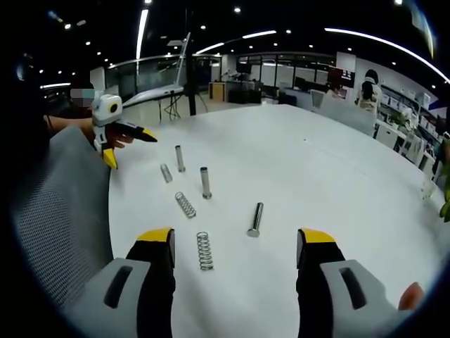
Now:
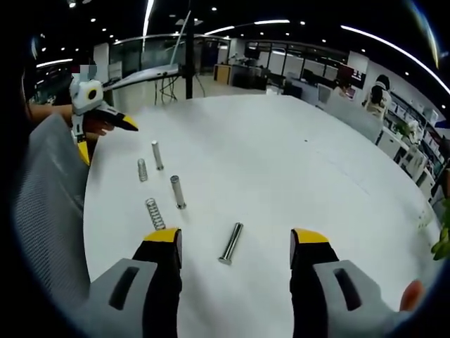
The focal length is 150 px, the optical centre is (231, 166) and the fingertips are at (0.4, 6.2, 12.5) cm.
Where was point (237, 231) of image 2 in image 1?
[260, 209]
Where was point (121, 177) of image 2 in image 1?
[146, 181]
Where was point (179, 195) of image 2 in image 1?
[207, 185]
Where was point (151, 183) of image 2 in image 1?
[175, 183]
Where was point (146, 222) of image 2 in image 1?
[177, 213]
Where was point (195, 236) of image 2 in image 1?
[223, 217]
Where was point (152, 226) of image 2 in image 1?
[184, 215]
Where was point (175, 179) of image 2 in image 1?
[204, 170]
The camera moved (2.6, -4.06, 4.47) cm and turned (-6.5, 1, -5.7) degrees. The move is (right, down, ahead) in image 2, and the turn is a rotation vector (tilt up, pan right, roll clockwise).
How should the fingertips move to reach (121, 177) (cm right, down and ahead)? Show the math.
Match in image 1: (146, 181)
Lens distortion: too large to triangulate
Estimated depth ≈ 23.4 cm
Right of the camera ≈ -21.3 cm
Down from the camera ≈ 2.2 cm
From the fingertips = (right, down, depth) − fingertips = (-21.3, 2.2, 23.4) − (0.4, 6.2, 12.5) = (-21.7, -4.0, 10.9) cm
Between the fingers? no
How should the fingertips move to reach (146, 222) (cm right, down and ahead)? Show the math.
Match in image 1: (177, 213)
Lens distortion: too large to triangulate
Estimated depth ≈ 17.8 cm
Right of the camera ≈ -12.1 cm
Down from the camera ≈ 8.1 cm
From the fingertips = (right, down, depth) − fingertips = (-12.1, 8.1, 17.8) − (0.4, 6.2, 12.5) = (-12.5, 1.9, 5.3) cm
Between the fingers? no
